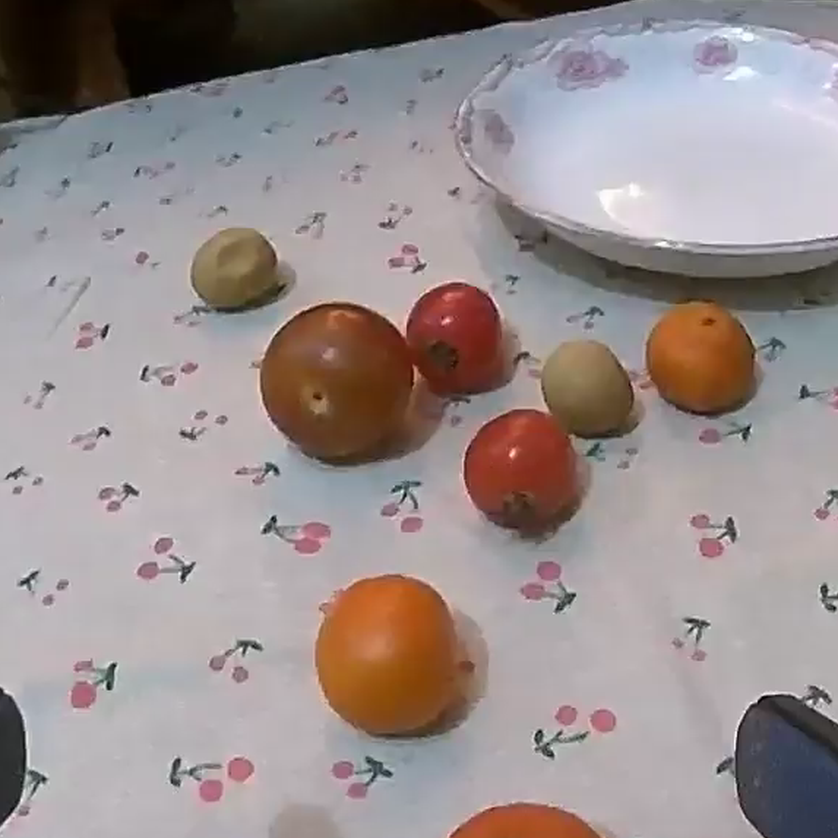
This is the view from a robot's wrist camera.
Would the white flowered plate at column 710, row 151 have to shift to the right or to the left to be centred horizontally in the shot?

Left

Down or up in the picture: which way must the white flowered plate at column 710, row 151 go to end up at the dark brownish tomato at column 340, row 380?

Down

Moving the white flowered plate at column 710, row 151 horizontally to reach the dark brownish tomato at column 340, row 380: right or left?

Left

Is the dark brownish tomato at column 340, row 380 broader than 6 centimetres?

No

